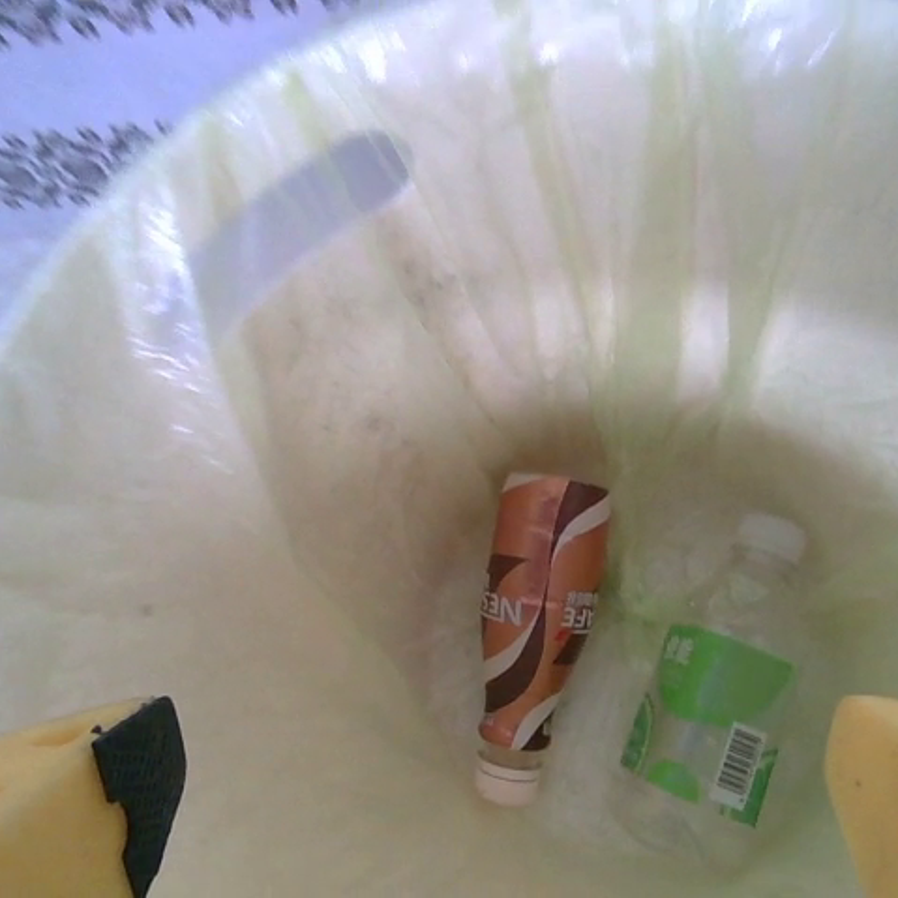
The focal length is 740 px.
Distance the end effector must still advance to draw even with the bottle located at [709, 681]? 19.8 cm.
Give me the side offset to the bottle located at [709, 681], measured from the fingertips. Right: 10.0 cm.
